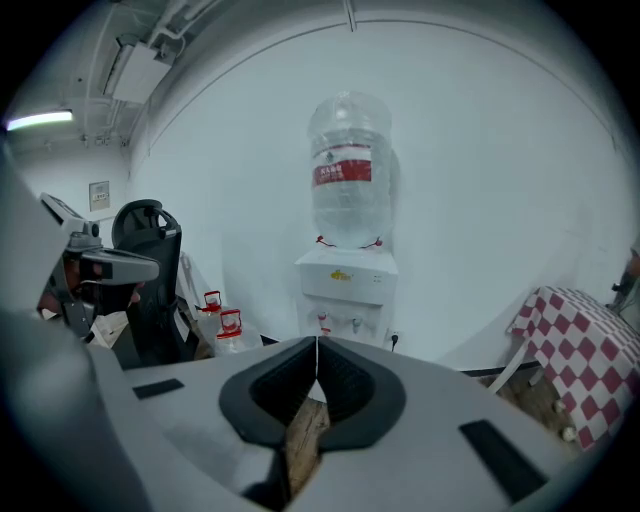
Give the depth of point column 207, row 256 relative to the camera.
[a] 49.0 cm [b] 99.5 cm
[b] 99.5 cm
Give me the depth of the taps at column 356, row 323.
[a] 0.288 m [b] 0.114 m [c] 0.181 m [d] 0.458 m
[d] 0.458 m
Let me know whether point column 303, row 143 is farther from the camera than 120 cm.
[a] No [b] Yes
[a] No
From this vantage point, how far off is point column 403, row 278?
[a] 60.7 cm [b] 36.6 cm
[a] 60.7 cm
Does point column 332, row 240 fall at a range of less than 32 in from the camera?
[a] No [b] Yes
[b] Yes
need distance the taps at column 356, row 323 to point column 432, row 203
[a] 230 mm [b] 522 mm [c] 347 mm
[b] 522 mm
